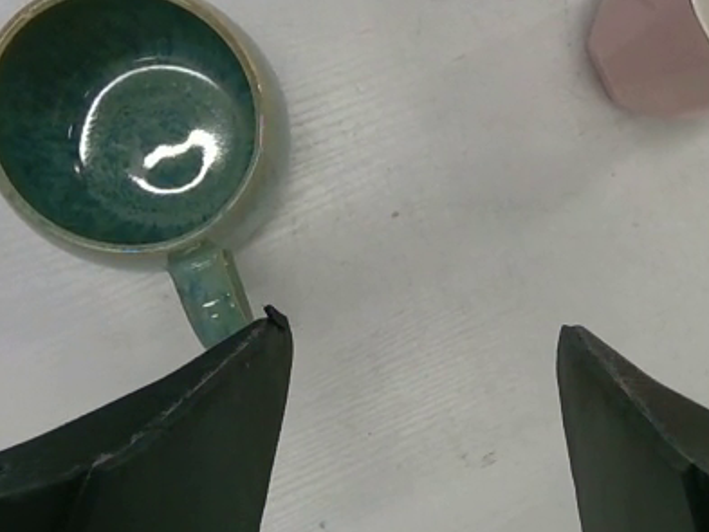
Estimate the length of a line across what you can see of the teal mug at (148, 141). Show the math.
True span: about 9.1 cm
Endpoints: (75, 250), (231, 22)
Span in the image = sqrt((231 - 75)^2 + (250 - 22)^2) = 276 px
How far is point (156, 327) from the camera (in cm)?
31.7
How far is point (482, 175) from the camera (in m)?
0.35
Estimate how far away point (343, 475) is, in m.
0.34
